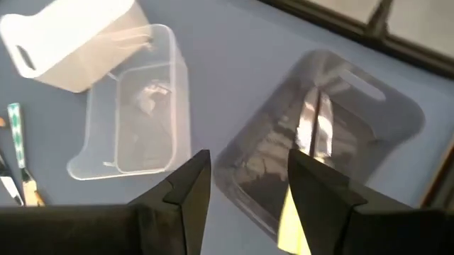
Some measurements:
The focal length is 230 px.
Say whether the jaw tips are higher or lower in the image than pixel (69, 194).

higher

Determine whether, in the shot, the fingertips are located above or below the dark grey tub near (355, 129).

below

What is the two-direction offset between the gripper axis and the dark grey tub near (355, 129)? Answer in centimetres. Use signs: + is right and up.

+16.5, -5.4

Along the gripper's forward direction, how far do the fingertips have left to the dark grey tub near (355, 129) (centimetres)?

19.4

